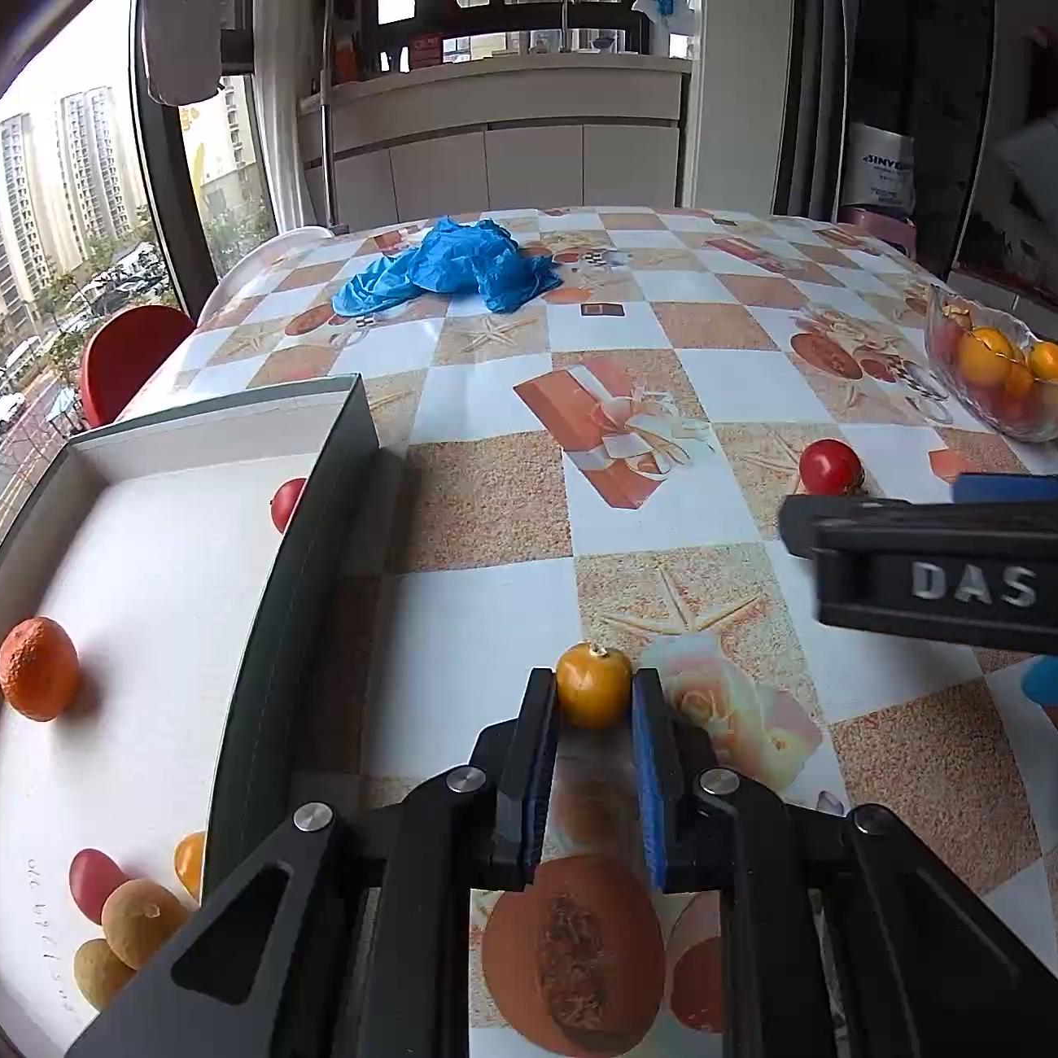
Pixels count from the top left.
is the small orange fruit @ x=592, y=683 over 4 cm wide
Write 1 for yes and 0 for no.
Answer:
0
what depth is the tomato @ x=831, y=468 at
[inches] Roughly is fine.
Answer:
~6 in
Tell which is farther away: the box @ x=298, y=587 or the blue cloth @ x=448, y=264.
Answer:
the blue cloth
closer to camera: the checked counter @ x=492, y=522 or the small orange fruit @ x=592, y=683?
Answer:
the small orange fruit
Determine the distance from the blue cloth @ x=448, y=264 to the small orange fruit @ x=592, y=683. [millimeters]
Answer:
~290 mm
